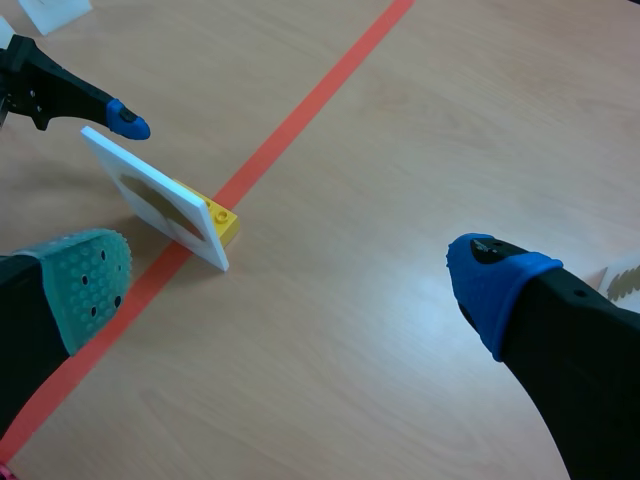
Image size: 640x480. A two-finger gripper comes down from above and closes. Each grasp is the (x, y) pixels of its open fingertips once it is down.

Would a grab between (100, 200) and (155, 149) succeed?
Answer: Yes

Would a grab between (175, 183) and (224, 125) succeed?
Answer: No

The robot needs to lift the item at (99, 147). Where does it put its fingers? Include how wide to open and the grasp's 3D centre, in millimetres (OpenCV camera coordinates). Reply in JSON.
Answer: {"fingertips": [[129, 215], [186, 170]], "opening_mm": 46, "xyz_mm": [-109, -29, 254]}

